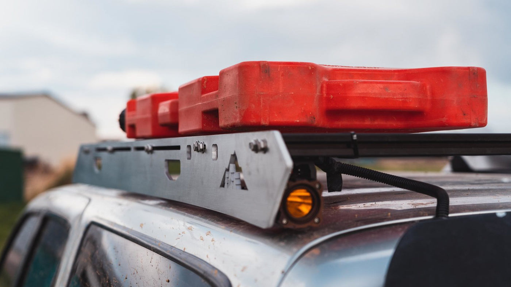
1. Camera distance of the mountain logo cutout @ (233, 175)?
~132.2cm
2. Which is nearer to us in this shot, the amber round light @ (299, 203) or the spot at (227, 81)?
the amber round light @ (299, 203)
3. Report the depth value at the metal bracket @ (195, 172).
~145.9cm
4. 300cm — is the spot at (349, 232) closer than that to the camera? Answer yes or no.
yes
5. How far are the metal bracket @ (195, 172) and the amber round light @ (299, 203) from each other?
~29.0cm
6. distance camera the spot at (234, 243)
~133.6cm
